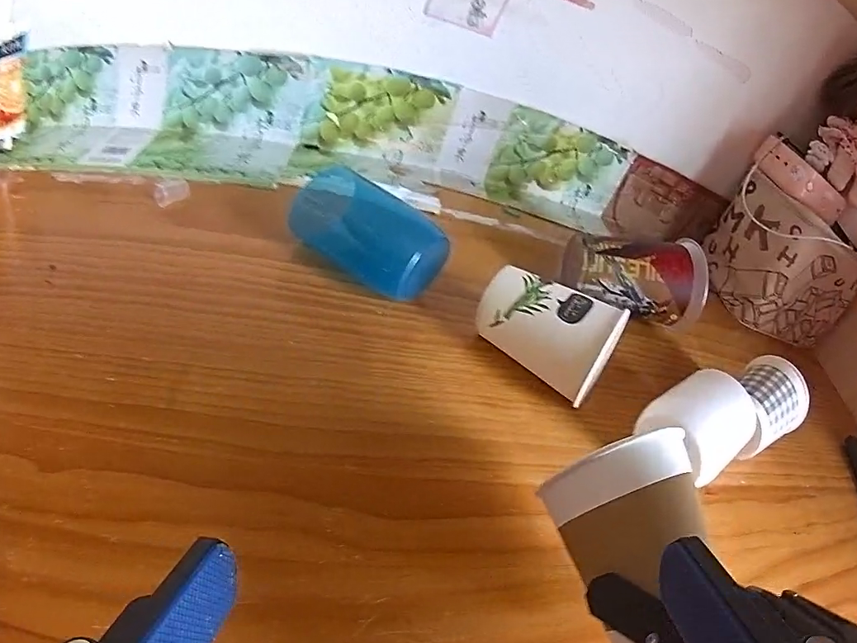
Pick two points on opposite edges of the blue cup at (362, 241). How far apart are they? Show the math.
Real span ≈ 6.0 cm
Edge pixels: (344, 270), (392, 195)
Span in the image = sqrt((392 - 344)^2 + (270 - 195)^2) = 89 px
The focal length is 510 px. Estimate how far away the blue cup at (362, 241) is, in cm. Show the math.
Depth = focal length * real span / span in the image = 510 * 6.0 / 89 = 34.4 cm
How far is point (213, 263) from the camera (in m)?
0.32
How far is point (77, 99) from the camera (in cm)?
37.3
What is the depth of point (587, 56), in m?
0.42
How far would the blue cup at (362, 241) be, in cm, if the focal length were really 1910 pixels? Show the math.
Depth = focal length * real span / span in the image = 1910 * 6.0 / 89 = 128.8 cm
